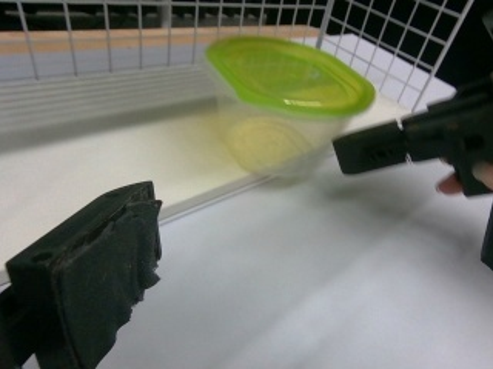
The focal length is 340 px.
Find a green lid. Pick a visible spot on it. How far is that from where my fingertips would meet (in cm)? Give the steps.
Where the fingertips would meet: pixel (318, 206), depth ≈ 11.4 cm
Green lid: pixel (284, 76), depth ≈ 23.6 cm
Forward = object depth - fingertip depth = 23.6 - 11.4 = 12.2 cm
Right of the fingertips ≈ -1.3 cm
Down from the fingertips ≈ -8.5 cm
Straight-line distance = √(forward² + right² + down²) = √(12.2² + (-1.3)² + (-8.5)²) = 14.9 cm
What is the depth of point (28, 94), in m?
0.226
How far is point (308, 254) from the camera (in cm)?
20.3
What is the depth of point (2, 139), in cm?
19.1
